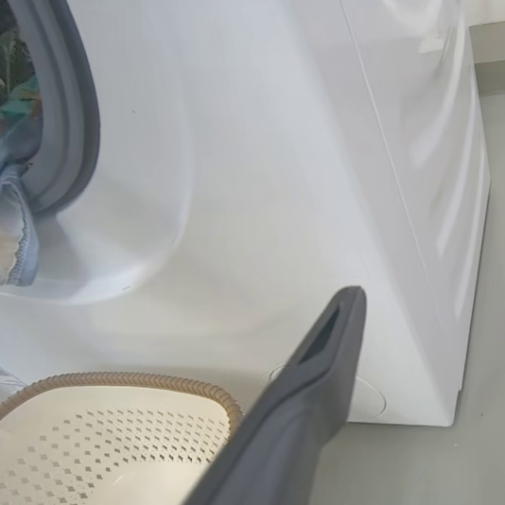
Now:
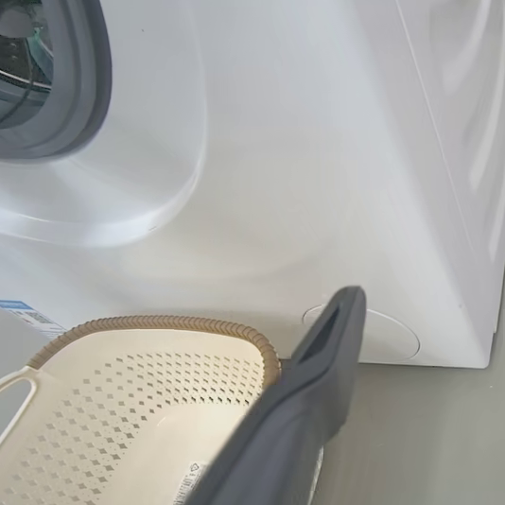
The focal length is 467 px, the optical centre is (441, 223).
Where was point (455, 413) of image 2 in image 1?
[419, 473]
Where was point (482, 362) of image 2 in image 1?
[447, 420]
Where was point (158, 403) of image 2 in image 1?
[115, 461]
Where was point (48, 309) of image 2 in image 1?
[6, 362]
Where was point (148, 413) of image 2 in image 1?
[103, 472]
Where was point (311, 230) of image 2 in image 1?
[284, 292]
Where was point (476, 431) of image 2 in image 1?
[439, 491]
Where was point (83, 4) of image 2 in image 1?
[83, 83]
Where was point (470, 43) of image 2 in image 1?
[439, 119]
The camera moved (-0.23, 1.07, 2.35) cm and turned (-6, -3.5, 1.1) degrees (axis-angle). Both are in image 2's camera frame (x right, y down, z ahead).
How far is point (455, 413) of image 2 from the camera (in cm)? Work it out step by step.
Same point in image 1: (419, 473)
Lens distortion: small
Corrected for the turn = (419, 473) rotated by (6, 3.5, -1.1) degrees = (452, 413)
Disparity in x = 452 − 455 = -3 px, too small to triangulate
Depth ≈ 40.7 cm
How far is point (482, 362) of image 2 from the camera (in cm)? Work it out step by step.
Same point in image 1: (447, 420)
Lens distortion: small
Corrected for the turn = (447, 420) rotated by (6, 3.5, -1.1) degrees = (478, 365)
Disparity in x = 478 − 482 = -4 px, too small to triangulate
Depth ≈ 39.9 cm
